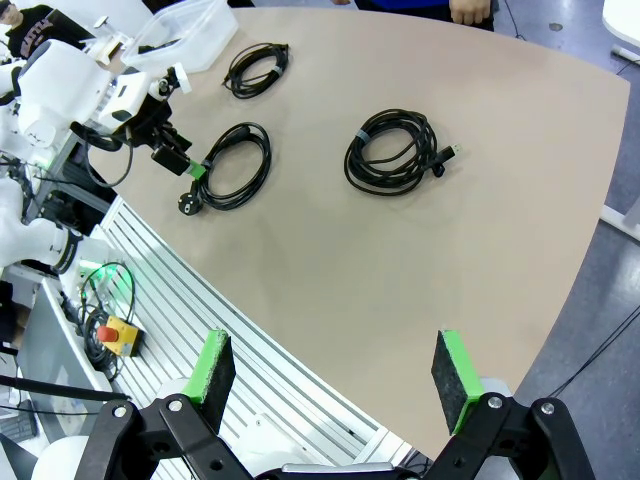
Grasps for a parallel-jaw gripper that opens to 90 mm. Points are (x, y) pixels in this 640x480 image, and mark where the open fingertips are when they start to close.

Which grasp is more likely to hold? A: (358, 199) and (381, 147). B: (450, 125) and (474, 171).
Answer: A

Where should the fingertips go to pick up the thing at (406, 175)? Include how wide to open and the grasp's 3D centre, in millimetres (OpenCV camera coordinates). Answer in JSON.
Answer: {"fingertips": [[401, 145], [413, 193]], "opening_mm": 78, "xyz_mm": [116, -106, 470]}

